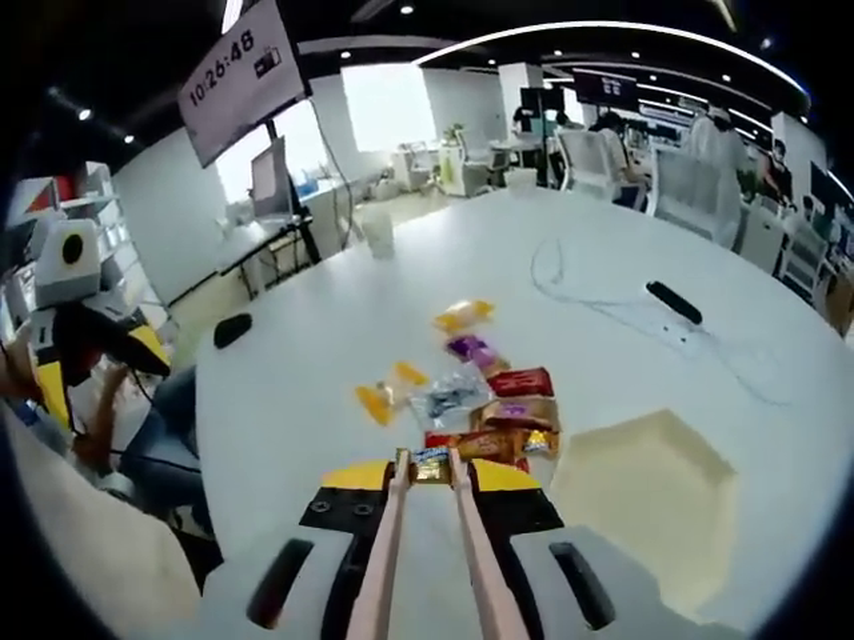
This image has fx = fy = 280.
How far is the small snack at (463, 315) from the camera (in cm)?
37.7
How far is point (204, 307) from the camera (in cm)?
251.0
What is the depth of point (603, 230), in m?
0.574
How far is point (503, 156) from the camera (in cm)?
318.9
